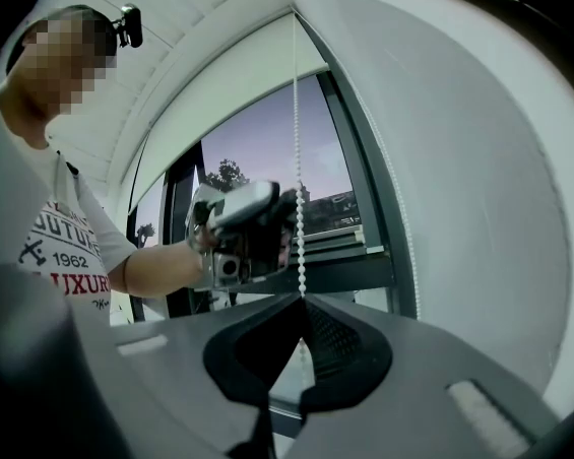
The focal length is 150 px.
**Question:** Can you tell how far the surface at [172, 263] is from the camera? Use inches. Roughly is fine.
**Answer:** Depth: 9 inches.

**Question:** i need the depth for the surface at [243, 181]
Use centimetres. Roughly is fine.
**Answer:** I'd say 50 centimetres.

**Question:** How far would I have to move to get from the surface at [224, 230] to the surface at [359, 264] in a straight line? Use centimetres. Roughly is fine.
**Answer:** Looks like 25 centimetres.

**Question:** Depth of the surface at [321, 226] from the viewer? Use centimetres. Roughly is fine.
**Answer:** 33 centimetres from the camera.

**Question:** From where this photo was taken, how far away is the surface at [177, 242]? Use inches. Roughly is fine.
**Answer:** It's 25 inches away.

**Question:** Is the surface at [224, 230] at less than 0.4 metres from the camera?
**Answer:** Yes

